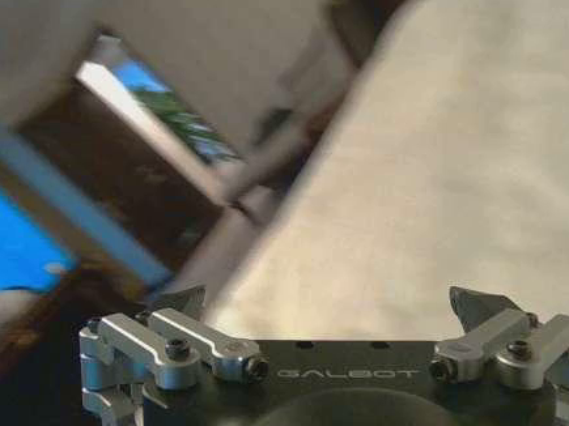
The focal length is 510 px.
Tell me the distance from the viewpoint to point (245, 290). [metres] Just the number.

0.674

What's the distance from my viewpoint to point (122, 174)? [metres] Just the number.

4.938

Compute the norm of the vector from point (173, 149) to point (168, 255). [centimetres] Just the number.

113.8

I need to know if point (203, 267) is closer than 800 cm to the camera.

Yes

